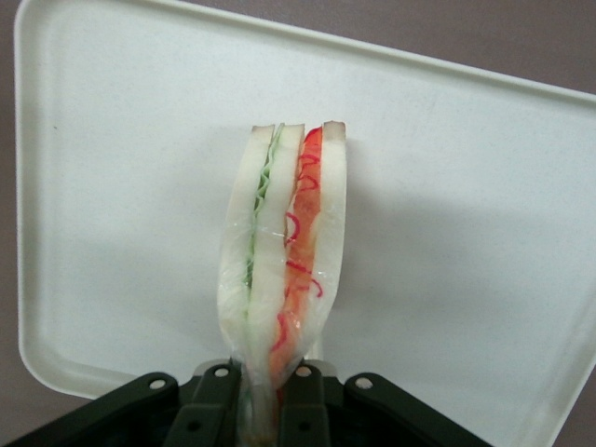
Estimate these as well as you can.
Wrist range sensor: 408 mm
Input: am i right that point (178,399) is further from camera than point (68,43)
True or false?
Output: false
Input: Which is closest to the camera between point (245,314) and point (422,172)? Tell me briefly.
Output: Closer: point (245,314)
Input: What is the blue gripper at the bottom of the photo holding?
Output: The gripper is black, not blue.
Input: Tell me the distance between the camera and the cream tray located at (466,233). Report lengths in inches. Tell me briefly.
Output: 9 inches or so.
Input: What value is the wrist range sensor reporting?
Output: 408 mm
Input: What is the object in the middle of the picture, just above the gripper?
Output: It is a toy or model sandwich in clear plastic wrap.
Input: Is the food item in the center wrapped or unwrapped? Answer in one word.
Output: Wrapped
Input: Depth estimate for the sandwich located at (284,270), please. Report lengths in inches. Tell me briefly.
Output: It's about 5 inches away.
